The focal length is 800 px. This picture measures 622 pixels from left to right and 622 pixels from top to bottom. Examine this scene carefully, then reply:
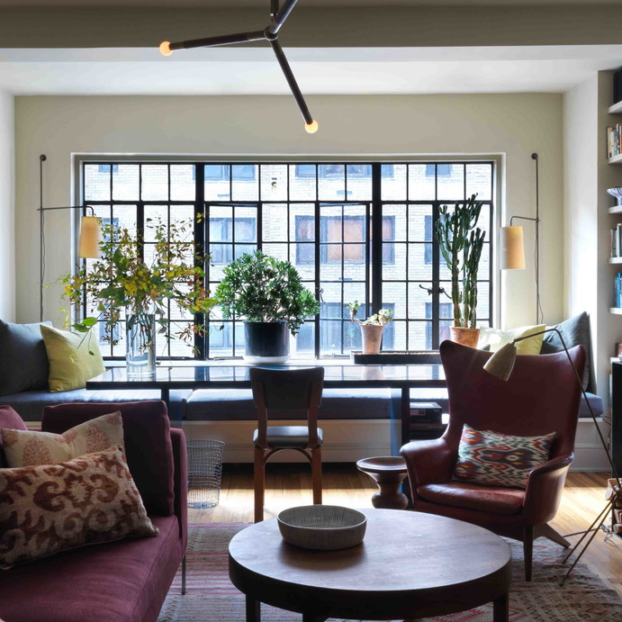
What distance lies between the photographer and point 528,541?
3.56 metres

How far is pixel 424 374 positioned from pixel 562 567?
4.33 feet

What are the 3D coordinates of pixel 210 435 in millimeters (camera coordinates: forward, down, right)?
(5871, 911, -742)

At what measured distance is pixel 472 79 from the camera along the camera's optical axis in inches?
231

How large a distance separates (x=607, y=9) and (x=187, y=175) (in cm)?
344

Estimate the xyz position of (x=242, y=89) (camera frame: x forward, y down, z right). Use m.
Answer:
(6.08, -1.70, -0.53)

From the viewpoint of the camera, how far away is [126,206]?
21.3 feet

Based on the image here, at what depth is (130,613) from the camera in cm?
217

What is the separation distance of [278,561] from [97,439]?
2.72 ft

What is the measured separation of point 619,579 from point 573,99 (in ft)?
12.5

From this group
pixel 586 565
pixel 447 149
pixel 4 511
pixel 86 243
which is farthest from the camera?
pixel 447 149

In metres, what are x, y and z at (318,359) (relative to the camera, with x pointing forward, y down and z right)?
(6.44, 0.39, 0.06)

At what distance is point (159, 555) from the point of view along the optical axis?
104 inches

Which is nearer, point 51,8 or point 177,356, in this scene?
point 51,8

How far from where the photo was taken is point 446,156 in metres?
6.49

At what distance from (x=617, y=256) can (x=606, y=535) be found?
83.2 inches

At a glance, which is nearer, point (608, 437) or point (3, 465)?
point (3, 465)

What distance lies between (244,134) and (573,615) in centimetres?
434

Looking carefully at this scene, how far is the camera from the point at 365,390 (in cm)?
600

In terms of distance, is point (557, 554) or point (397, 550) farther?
point (557, 554)

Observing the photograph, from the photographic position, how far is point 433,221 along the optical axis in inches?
260

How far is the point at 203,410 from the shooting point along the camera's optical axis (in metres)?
5.68

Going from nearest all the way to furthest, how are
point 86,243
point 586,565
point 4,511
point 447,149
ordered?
point 4,511, point 586,565, point 86,243, point 447,149
